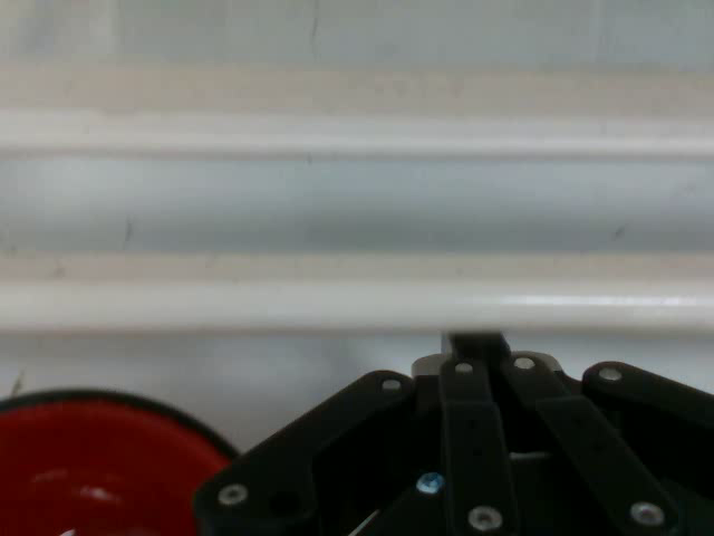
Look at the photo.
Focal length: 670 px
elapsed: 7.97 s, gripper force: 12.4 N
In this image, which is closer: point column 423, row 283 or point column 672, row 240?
Point column 423, row 283 sits closer.
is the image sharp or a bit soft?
a bit soft and blurry
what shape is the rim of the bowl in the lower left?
curved, looks round
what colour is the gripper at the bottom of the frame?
The gripper is mostly black.
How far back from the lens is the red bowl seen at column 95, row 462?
That's 208 mm.
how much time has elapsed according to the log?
The elapsed time is 7.97 s.
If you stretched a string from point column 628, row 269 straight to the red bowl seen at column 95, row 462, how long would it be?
Somewhere around 163 mm.
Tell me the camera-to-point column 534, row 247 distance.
282 mm or so.
